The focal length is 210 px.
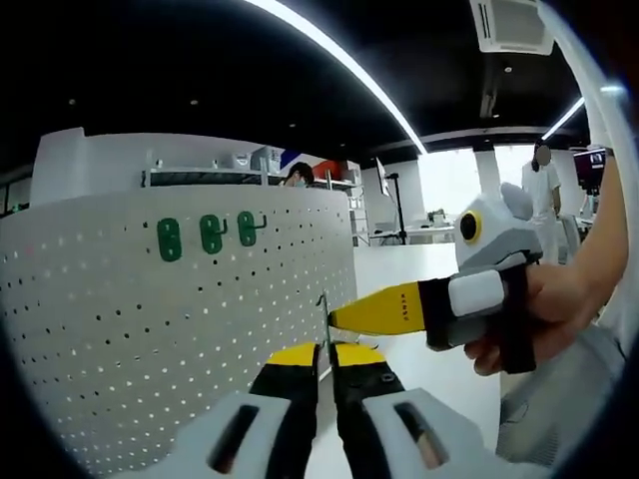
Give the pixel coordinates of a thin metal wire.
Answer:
(325, 311)

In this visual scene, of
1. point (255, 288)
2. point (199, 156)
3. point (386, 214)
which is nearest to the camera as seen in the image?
point (255, 288)

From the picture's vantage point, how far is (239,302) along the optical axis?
0.245 meters

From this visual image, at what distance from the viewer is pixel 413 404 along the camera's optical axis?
4.7cm

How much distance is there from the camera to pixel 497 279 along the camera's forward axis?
84 mm

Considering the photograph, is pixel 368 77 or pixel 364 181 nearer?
pixel 368 77

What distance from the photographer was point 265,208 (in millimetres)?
285

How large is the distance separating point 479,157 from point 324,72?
14.983 ft

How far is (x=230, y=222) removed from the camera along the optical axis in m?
0.239

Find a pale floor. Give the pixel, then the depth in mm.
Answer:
(461,387), 251 mm

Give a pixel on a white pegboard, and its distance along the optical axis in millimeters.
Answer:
(150, 328), 149 millimeters

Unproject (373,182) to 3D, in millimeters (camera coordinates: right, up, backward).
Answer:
(1379, 1649, -5390)

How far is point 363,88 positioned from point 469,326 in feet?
11.205

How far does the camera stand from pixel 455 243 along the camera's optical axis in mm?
172

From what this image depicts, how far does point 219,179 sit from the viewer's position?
239.7 centimetres

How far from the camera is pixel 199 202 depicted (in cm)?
20.5

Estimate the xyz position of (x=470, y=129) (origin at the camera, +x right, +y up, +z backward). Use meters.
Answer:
(3.492, 2.696, -3.512)

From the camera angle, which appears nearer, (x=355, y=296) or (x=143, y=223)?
(x=143, y=223)

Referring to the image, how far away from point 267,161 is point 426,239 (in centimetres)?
286.3

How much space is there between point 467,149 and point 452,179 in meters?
1.018
